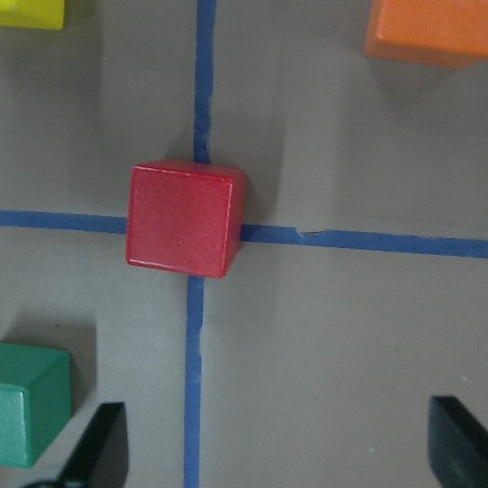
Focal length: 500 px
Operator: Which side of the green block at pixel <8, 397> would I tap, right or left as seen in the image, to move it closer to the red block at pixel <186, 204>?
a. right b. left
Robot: b. left
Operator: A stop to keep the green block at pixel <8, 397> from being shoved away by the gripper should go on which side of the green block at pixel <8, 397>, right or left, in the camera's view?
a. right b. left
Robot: b. left
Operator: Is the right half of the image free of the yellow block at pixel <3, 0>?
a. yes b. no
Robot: a. yes
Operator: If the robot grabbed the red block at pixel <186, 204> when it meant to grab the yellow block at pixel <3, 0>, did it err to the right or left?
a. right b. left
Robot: a. right
